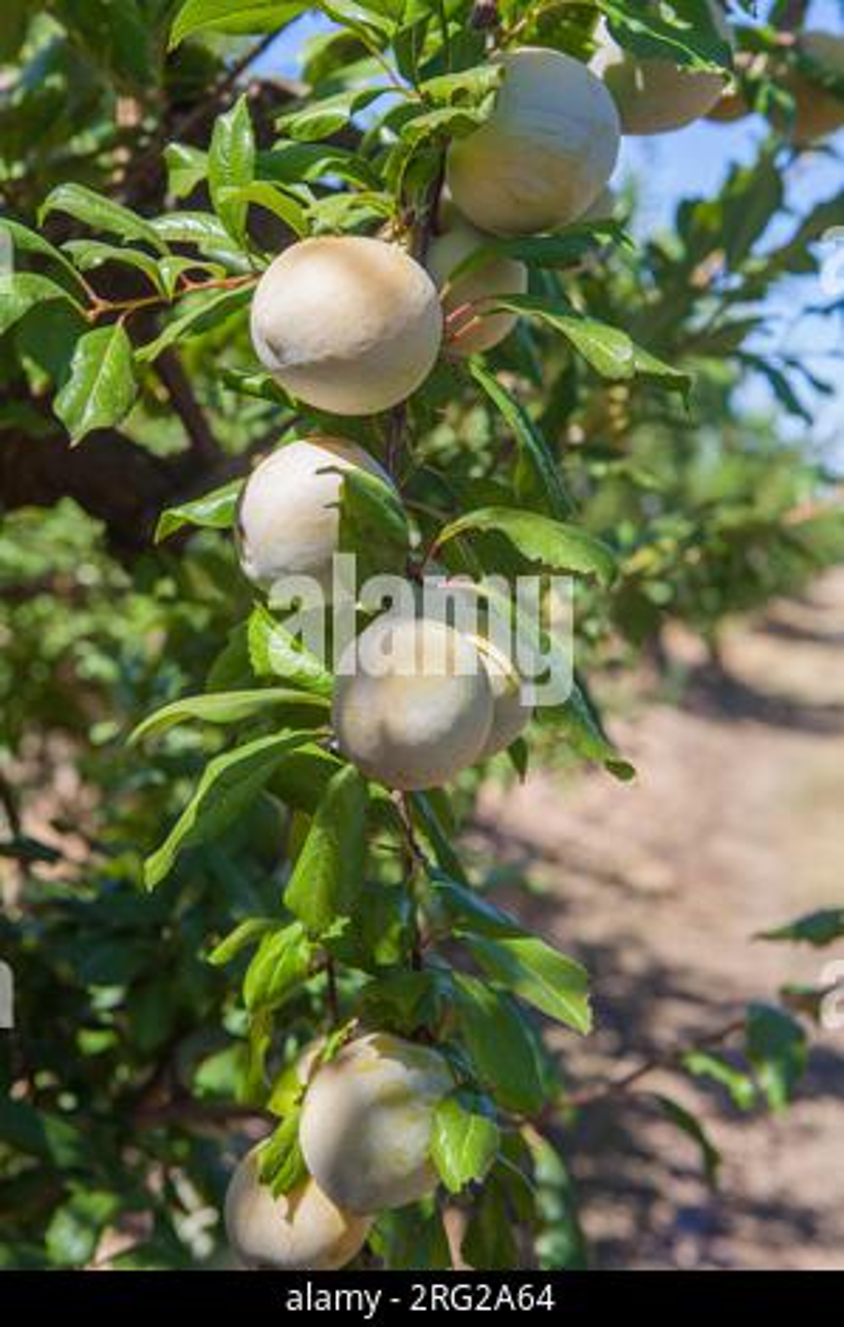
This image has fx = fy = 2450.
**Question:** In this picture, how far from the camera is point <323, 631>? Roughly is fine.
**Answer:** Roughly 0.71 metres

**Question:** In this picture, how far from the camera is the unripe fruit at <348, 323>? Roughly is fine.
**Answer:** Roughly 0.67 metres

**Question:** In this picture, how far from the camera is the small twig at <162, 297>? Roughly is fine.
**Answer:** Roughly 0.74 metres

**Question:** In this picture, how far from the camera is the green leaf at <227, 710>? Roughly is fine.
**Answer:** Roughly 0.68 metres

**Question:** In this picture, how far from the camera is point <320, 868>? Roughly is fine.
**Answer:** Roughly 0.69 metres

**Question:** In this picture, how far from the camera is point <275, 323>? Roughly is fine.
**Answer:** Roughly 0.68 metres

